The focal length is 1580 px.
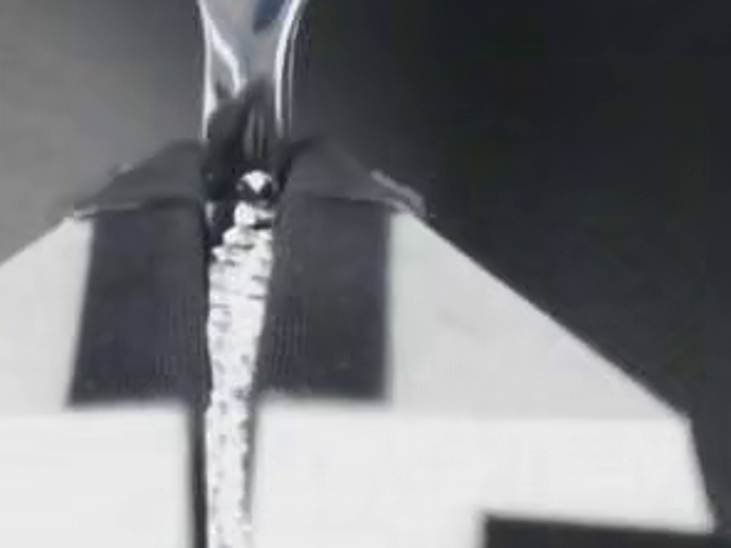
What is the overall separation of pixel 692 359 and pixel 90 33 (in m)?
0.08

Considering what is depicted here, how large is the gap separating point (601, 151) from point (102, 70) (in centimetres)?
5.9

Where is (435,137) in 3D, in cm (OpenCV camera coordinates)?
(0.8, -1.6, 18.1)

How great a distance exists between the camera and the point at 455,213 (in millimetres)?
184

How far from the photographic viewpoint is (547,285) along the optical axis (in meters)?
0.18

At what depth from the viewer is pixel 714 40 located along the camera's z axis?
171 millimetres

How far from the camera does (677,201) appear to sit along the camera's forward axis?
17.9 cm

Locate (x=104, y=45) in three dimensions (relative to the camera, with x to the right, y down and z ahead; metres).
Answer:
(-0.031, -0.027, 0.184)

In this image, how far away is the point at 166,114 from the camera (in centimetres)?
18.5

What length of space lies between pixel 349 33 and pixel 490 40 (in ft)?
0.05

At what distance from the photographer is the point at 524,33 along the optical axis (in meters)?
0.17

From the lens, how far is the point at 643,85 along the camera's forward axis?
0.17 metres

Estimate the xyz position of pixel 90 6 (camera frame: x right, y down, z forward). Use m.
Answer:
(-0.032, -0.032, 0.183)

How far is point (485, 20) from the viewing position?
17.5 cm

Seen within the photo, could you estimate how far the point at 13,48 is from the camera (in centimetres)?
18.7
